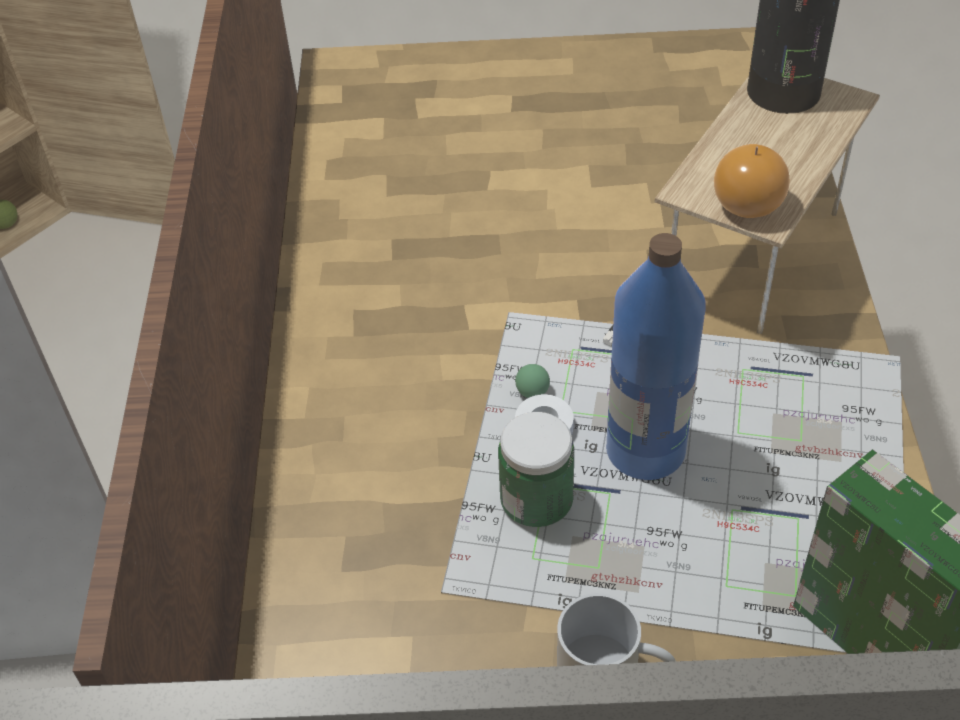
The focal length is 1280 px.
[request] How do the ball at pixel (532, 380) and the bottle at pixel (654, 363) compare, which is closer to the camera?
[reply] the bottle
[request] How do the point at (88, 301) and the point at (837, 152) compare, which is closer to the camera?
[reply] the point at (837, 152)
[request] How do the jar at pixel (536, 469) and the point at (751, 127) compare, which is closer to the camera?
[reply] the jar at pixel (536, 469)
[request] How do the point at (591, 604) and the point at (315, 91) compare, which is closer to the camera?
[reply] the point at (591, 604)
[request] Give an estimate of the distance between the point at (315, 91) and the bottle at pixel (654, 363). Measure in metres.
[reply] 0.85 m
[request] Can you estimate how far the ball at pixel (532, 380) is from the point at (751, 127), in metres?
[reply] 0.40 m
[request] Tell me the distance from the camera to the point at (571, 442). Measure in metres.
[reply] 1.30 m
